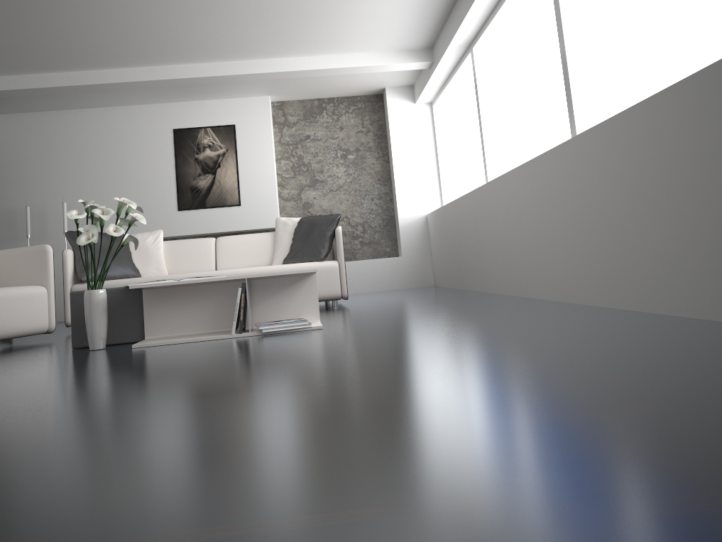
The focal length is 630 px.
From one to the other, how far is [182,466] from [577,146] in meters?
2.68

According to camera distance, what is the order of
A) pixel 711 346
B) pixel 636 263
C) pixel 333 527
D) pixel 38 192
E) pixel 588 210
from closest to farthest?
pixel 333 527 < pixel 711 346 < pixel 636 263 < pixel 588 210 < pixel 38 192

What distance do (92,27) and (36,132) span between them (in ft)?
9.28

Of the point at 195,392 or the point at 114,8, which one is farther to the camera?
the point at 114,8

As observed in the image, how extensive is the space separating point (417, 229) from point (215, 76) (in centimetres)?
299

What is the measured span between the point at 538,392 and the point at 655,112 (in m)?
1.56

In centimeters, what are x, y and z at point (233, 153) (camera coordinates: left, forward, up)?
(154, 748, 143)

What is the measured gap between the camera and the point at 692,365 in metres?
1.51

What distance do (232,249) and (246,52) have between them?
6.44 ft

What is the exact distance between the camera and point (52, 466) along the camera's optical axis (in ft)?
3.80

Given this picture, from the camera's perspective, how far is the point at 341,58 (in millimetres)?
6244

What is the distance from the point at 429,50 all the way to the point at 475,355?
16.6 ft

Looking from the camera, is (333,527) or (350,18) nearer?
(333,527)

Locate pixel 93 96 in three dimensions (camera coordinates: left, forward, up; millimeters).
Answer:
(3036, 6910, 1972)

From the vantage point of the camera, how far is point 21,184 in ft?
24.0

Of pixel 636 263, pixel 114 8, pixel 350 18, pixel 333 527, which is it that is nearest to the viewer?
pixel 333 527

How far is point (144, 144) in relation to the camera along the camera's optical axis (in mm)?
7409

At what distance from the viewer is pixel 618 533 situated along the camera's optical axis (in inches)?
27.1

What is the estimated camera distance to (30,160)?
24.0 ft

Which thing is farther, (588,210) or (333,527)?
(588,210)

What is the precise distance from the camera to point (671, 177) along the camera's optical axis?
2.37 meters

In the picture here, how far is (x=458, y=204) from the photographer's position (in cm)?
593

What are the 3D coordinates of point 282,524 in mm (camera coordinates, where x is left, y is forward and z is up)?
(95, 799, -304)
